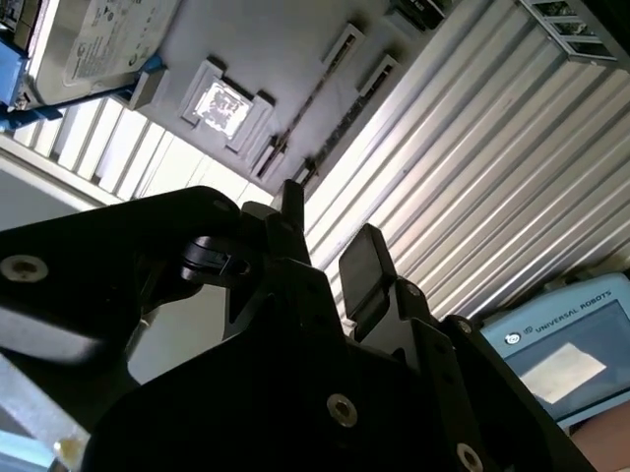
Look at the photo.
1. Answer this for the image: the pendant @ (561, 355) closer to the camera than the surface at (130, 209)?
No
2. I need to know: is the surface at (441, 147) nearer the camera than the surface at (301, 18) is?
No
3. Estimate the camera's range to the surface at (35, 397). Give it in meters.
0.061
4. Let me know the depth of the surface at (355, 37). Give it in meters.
0.287
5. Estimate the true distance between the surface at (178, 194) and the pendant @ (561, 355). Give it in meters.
0.473
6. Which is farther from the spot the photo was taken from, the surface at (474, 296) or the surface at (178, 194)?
surface at (474, 296)
